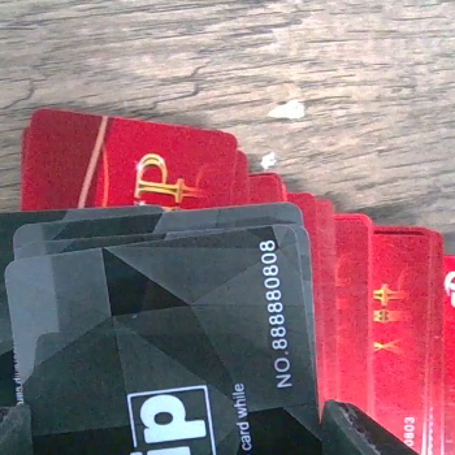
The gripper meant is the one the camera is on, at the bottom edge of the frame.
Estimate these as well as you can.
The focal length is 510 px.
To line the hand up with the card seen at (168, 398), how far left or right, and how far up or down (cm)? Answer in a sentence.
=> Translate 0.2 cm left and 0.8 cm up.
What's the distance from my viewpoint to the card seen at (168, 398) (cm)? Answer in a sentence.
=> I'd say 9.2 cm.
